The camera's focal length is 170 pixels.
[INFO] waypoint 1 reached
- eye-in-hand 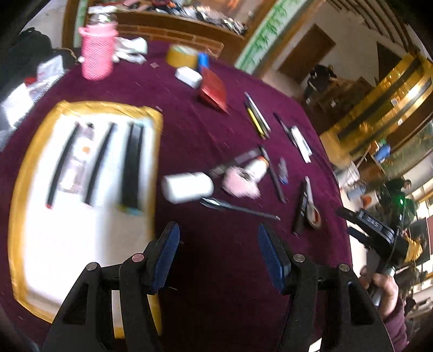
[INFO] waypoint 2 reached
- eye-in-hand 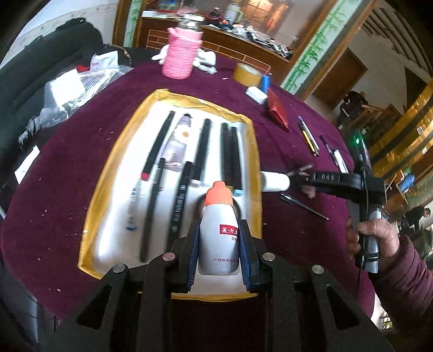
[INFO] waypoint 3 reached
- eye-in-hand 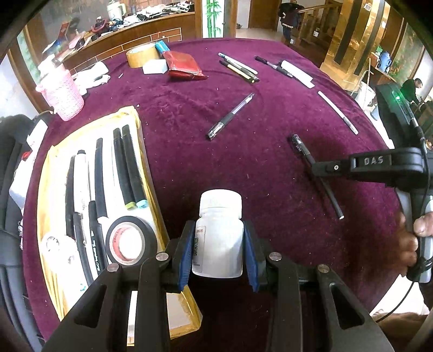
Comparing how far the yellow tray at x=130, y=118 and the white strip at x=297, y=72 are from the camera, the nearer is the yellow tray.
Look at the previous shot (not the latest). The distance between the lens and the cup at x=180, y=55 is 29.9 cm.
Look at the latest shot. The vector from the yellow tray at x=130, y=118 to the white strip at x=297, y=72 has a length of 41.5 cm.
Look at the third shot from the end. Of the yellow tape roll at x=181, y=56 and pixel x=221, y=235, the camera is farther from the yellow tape roll at x=181, y=56.
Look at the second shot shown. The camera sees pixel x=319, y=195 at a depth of 32.9 cm.
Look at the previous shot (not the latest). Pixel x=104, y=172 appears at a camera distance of 14.8 cm.
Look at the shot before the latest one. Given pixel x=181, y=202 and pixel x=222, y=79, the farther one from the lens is pixel x=222, y=79.
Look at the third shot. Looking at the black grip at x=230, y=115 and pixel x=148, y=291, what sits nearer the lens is pixel x=148, y=291.
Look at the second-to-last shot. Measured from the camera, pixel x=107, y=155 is 20.4 cm away.
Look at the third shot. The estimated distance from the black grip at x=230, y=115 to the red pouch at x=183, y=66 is 17.7 cm.
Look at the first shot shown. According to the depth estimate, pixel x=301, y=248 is 27.3 cm from the camera.
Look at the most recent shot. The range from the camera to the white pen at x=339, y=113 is 27.8 cm.
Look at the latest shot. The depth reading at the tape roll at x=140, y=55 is 32.6 cm.
